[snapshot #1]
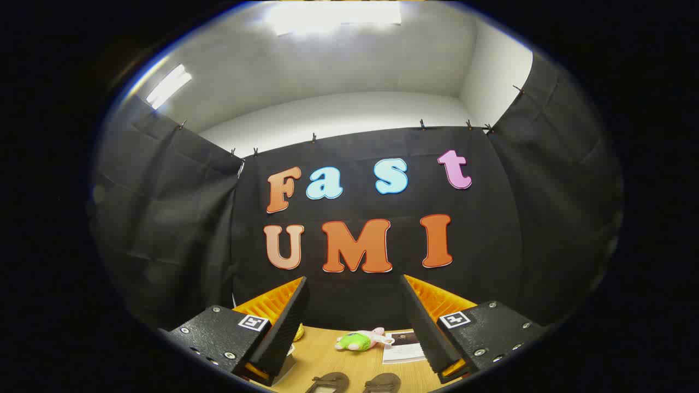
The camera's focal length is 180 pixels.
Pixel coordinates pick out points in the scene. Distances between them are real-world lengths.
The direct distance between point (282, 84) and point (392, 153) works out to 219 cm.
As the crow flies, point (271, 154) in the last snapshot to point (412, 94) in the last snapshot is 235 cm.
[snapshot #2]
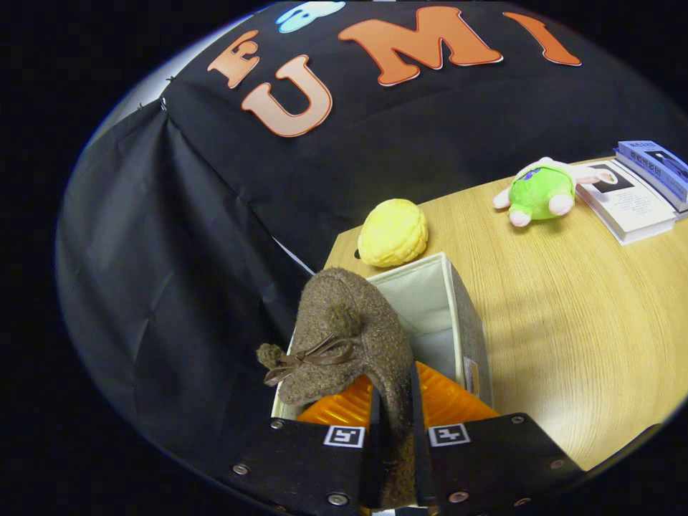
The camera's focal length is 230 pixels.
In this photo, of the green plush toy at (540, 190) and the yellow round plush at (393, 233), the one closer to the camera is the green plush toy.
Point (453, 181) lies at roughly 61 cm from the camera.
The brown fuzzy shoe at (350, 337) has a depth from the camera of 13 cm.
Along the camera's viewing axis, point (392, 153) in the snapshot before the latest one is 111 cm out.
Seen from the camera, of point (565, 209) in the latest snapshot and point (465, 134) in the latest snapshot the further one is point (465, 134) in the latest snapshot.
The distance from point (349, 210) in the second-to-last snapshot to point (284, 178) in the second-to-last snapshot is 56 cm.
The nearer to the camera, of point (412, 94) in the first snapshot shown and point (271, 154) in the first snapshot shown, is point (271, 154) in the first snapshot shown.
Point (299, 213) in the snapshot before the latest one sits 104 cm from the camera.
